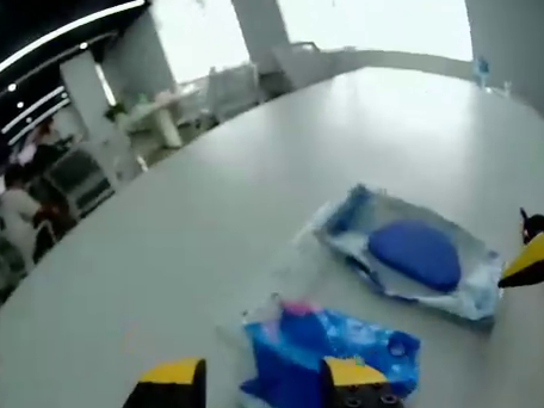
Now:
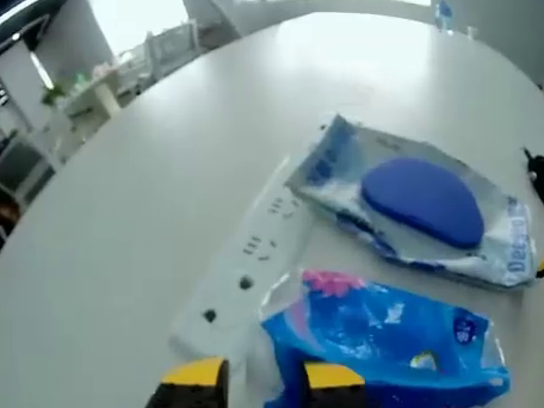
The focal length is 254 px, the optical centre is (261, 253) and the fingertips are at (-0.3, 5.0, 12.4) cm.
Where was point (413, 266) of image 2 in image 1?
[396, 299]
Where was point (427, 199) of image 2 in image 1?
[417, 252]
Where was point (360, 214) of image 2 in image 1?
[362, 259]
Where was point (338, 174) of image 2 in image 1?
[352, 229]
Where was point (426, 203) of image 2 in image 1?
[416, 255]
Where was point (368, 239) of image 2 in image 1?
[364, 276]
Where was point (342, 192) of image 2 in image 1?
[353, 242]
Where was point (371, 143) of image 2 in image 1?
[382, 207]
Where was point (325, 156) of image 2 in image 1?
[343, 215]
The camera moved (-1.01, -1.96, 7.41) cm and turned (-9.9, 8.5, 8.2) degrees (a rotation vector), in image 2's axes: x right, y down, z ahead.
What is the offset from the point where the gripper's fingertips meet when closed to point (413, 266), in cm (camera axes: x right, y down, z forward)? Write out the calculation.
Same point in image 1: (396, 299)
Lens distortion: significant, but it mostly cancels in the depth
Without the rotation = (396, 299) rotated by (9.9, -8.5, -8.2) degrees = (352, 238)
Shift in x = 352 - 413 = -61 px
Pixels from centre = 352 - 261 = 91 px
Depth = (focal length * move right - pixels from centre * move ahead) / shift = (254 * (-1.01) - 91 * 7.41) / (-61) = (-256.54 - 674.31) / (-61) = -930.85 / (-61) = 15.3 cm
Right of the camera ~ 10.5 cm
Down from the camera ~ 0.9 cm
From the fingertips = (right, down, depth) - fingertips = (10.5, 0.9, 15.3) - (-0.3, 5.0, 12.4) = (10.8, -4.1, 2.9) cm
If I closed now, would that point be between the fingertips? no
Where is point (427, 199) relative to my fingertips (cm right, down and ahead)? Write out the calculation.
Same point in image 1: (417, 252)
Lens distortion: significant, but it mostly cancels in the depth
Without the rotation = (417, 252) rotated by (9.9, -8.5, -8.2) degrees = (367, 191)
Shift in x = 367 - 427 = -60 px
Pixels from centre = 367 - 261 = 106 px
Depth = (focal length * move right - pixels from centre * move ahead) / shift = (254 * (-1.01) - 106 * 7.41) / (-60) = (-256.54 - 785.46) / (-60) = -1042 / (-60) = 17.4 cm
Right of the camera ~ 13.8 cm
Down from the camera ~ -4.4 cm
From the fingertips = (right, down, depth) - fingertips = (13.8, -4.4, 17.4) - (-0.3, 5.0, 12.4) = (14.1, -9.4, 5.0) cm
If I closed now, would that point be between the fingertips? no
